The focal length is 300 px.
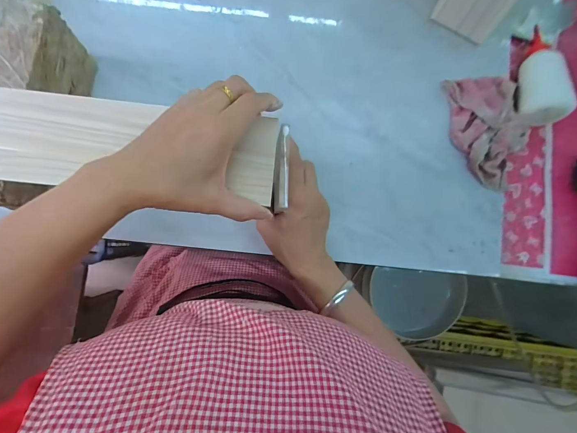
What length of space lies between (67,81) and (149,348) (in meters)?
0.336

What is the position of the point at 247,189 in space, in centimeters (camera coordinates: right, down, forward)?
(-3.9, -2.5, 28.5)

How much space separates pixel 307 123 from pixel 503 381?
720 millimetres

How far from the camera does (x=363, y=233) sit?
42.3 cm

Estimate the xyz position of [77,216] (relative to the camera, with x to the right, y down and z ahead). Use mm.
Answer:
(-153, 0, 213)

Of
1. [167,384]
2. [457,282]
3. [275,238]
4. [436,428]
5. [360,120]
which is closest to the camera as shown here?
[167,384]

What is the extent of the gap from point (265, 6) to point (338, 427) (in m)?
0.508

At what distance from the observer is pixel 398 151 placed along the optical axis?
1.434 feet

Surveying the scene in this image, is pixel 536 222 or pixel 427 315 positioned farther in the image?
pixel 427 315

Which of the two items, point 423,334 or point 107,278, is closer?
point 423,334

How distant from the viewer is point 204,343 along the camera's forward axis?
0.190 meters

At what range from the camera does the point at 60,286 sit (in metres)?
0.237

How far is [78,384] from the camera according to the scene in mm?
161

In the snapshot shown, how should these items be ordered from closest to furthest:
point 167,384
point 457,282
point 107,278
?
1. point 167,384
2. point 457,282
3. point 107,278

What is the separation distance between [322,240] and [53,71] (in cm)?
35.2

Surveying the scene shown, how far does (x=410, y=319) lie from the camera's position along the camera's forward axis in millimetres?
810

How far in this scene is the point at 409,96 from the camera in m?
0.435

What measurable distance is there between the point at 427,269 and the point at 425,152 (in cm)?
16.7

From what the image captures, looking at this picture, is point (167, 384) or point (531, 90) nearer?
point (167, 384)

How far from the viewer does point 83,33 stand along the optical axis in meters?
0.403

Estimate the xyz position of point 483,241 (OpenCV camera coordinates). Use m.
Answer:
(0.282, 0.036, 0.440)

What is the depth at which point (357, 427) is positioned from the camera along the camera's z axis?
0.162m

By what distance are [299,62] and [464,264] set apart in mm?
372
